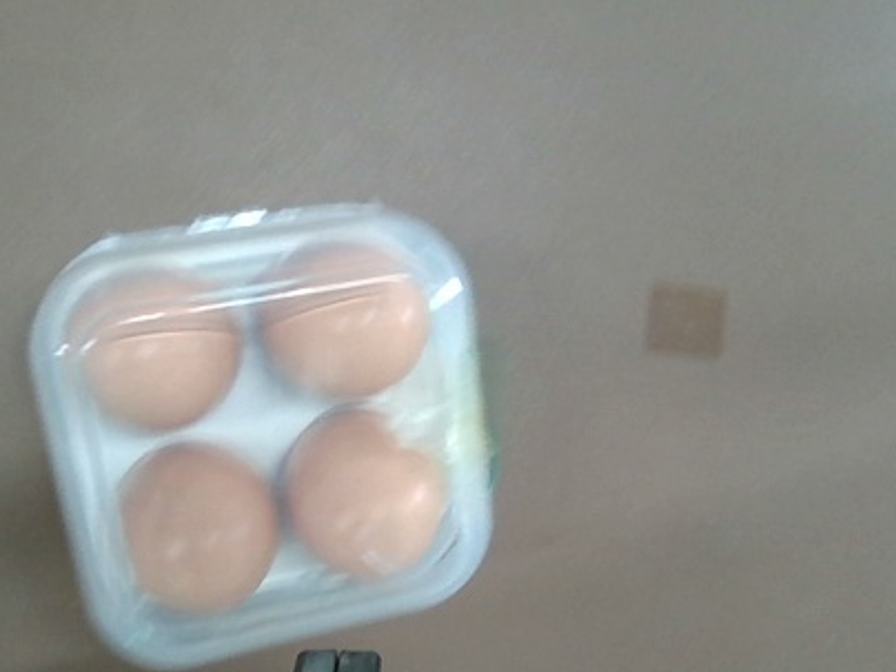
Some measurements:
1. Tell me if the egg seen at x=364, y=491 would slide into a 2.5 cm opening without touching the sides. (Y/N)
N
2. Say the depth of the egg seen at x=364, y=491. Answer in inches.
Estimated at 9.0 in.
